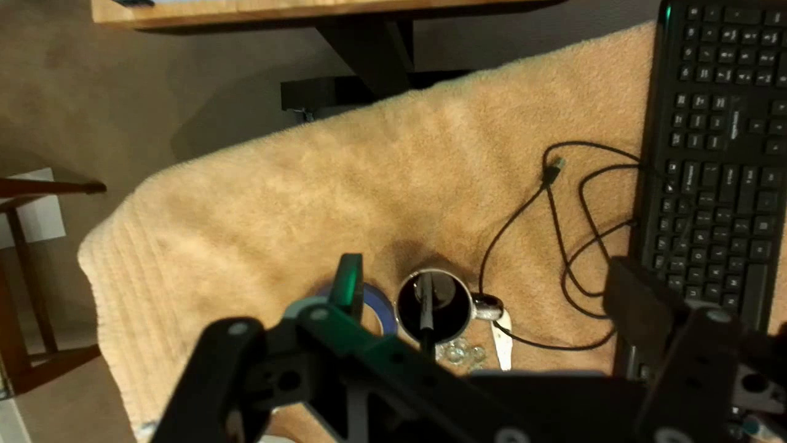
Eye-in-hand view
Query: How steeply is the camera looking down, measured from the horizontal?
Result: 81 deg
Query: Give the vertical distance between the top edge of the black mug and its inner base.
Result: 79 mm
